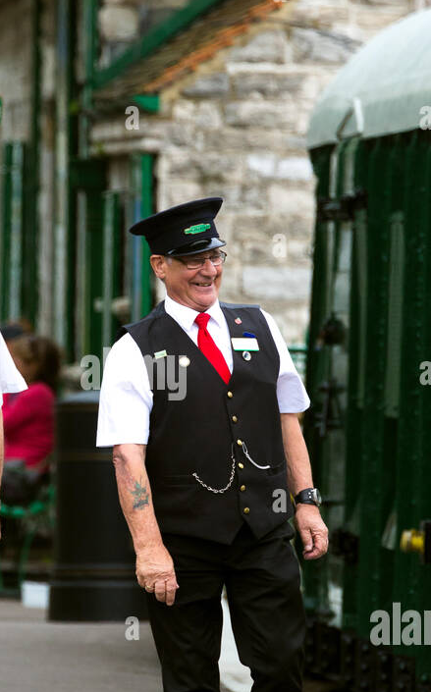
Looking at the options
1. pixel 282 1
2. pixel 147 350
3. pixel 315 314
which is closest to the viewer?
pixel 147 350

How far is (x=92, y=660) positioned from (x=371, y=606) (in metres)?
3.92

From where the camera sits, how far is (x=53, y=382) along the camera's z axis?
3408 cm

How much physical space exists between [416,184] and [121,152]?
1626cm

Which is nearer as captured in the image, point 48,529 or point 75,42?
point 48,529

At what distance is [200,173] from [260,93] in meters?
0.69

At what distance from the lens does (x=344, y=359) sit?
2359cm

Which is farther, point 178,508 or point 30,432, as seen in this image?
point 30,432

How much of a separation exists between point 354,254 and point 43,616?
823cm

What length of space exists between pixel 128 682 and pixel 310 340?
2.24 metres

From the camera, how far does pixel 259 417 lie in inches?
573

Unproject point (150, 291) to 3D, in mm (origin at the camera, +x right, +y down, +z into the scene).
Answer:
(-464, -393, 36351)

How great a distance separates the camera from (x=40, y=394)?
33.7 metres

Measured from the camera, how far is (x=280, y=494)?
47.9 feet

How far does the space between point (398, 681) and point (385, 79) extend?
2969mm

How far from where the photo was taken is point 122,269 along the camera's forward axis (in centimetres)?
3882

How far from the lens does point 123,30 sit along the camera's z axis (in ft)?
130

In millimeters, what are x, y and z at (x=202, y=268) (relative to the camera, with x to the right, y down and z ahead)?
(-36, -221, 14514)

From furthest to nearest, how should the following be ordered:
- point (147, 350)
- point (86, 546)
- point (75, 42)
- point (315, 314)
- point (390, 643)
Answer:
1. point (75, 42)
2. point (86, 546)
3. point (315, 314)
4. point (390, 643)
5. point (147, 350)

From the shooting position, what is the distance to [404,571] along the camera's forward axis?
67.4 ft

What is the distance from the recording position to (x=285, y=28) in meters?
35.0

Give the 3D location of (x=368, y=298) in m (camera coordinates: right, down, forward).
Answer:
(0.68, -0.21, 22.44)

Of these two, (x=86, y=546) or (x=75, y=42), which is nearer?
(x=86, y=546)
